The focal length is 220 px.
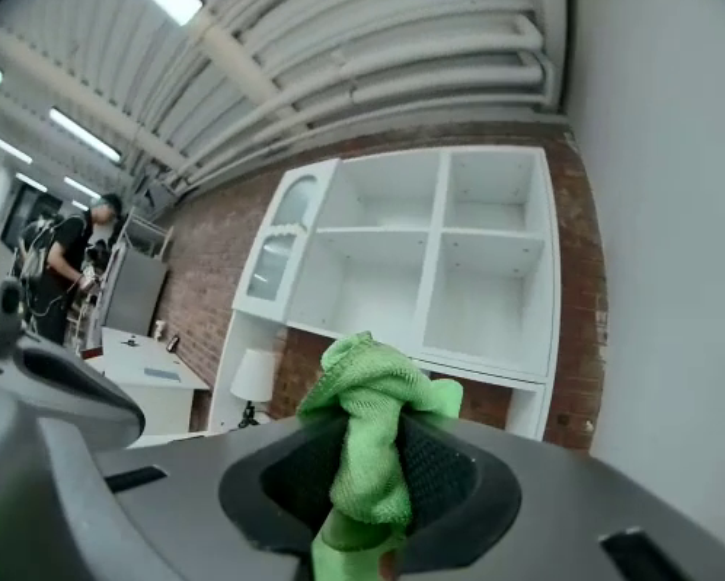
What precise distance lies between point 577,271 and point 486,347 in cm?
46.4

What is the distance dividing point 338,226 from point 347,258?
0.443 feet

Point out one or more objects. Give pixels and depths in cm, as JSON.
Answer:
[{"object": "cloth", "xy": [370, 405], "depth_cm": 9.1}]

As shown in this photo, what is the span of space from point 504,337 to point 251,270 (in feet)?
3.01

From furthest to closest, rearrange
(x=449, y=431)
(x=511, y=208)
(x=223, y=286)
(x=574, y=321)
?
(x=223, y=286), (x=511, y=208), (x=574, y=321), (x=449, y=431)

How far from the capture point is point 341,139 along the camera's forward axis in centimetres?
140.4

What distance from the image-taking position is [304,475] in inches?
2.58

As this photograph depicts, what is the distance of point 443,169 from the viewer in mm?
597

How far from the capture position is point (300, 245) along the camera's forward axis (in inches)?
28.29

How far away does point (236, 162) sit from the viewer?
1.75 m

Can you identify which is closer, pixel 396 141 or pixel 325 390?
pixel 325 390

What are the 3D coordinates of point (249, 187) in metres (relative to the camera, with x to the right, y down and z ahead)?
(-0.995, -0.911, 1.755)

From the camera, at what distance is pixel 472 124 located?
0.99 m

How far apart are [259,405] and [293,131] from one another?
1830 millimetres

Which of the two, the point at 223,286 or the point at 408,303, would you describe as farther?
the point at 223,286

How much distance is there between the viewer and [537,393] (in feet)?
1.08

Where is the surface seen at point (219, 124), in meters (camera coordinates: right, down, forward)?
(-1.463, -1.681, 1.740)

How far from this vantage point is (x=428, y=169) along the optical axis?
0.71 meters
